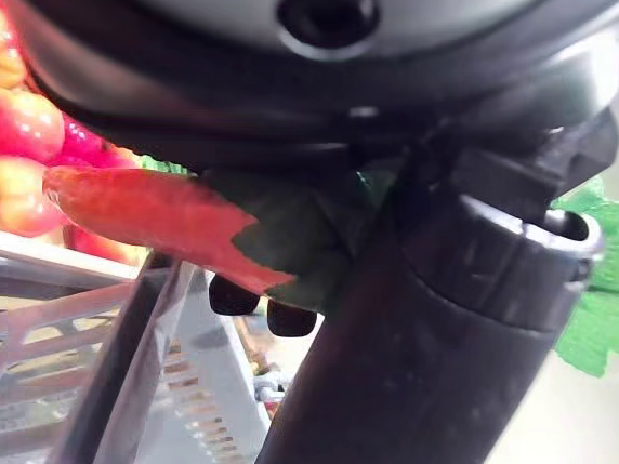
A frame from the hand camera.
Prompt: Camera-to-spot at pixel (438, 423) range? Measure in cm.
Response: 5.7 cm

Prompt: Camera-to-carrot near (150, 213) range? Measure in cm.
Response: 9.3 cm

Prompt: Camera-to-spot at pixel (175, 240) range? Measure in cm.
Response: 8.8 cm

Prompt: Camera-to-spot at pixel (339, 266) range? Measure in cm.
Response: 7.1 cm

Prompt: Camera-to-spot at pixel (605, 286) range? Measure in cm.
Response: 9.3 cm

